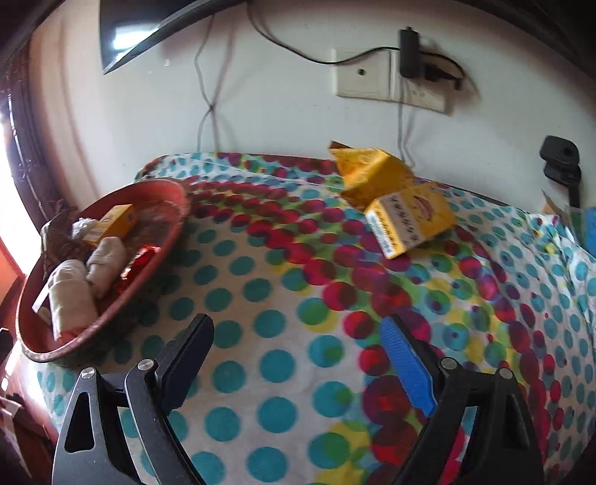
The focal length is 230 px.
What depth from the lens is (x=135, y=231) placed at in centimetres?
27.1

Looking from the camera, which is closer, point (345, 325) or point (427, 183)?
point (345, 325)

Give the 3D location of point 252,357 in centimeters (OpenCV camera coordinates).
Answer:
(-3.1, 7.2, 14.5)

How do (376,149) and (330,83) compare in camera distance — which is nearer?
(376,149)

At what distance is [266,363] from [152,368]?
3.58 inches

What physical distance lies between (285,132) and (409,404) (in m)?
0.416

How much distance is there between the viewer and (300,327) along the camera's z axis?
161mm

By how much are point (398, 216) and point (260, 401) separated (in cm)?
17.6

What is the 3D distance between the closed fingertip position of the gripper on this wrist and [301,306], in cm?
4.5

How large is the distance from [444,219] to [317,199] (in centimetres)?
15.6

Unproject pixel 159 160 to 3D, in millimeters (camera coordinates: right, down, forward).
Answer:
(-298, -202, 406)

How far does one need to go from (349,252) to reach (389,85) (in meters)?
0.258

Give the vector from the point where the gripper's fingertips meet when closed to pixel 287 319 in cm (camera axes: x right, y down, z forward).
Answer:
(-0.9, 1.3, 3.8)

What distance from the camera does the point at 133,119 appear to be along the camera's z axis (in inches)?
17.97

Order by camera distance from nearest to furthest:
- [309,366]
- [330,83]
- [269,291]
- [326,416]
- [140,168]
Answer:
[326,416]
[309,366]
[269,291]
[330,83]
[140,168]

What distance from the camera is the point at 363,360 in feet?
0.452

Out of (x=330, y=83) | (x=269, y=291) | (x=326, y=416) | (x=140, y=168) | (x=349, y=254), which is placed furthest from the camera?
(x=140, y=168)

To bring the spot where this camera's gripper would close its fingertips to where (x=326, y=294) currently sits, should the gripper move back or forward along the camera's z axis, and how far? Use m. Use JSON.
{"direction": "forward", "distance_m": 0.051}

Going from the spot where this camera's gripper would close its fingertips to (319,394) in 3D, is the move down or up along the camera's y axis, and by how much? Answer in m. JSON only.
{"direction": "down", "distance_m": 0.051}

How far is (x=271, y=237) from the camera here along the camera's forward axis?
236 millimetres

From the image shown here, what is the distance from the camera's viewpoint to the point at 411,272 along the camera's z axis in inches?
7.40

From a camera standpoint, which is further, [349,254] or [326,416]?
[349,254]

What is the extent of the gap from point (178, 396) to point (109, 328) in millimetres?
124

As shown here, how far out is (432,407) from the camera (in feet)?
0.175

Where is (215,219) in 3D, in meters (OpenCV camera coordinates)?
(-0.101, -0.042, 0.270)

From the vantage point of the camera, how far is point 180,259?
222 millimetres

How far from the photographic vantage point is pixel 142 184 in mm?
315
